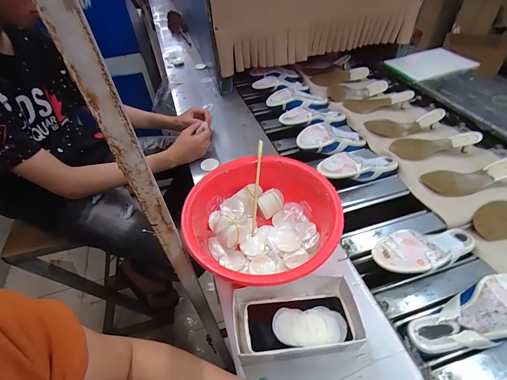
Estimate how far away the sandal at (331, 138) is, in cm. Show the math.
Edges: (300, 132), (363, 147)
Actual span ≈ 19.2 cm
Span in the image = √((363 - 300)² + (147 - 132)²) = 65 px
Focal length ≈ 280 px
Distance from the camera = focal length × actual span / span in the image = 280 × 19.2 / 65 = 82.7 cm
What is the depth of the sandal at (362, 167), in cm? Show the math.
Edges: (319, 163), (396, 170)
Actual span ≈ 20.0 cm
Span in the image = √((396 - 319)² + (170 - 163)²) = 77 px
Distance from the camera = focal length × actual span / span in the image = 280 × 20.0 / 77 = 72.7 cm
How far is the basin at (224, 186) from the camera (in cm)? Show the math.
Edges: (181, 221), (344, 221)
Actual span ≈ 31.0 cm
Span in the image = 344 - 181 = 163 px
Distance from the camera = focal length × actual span / span in the image = 280 × 31.0 / 163 = 53.3 cm
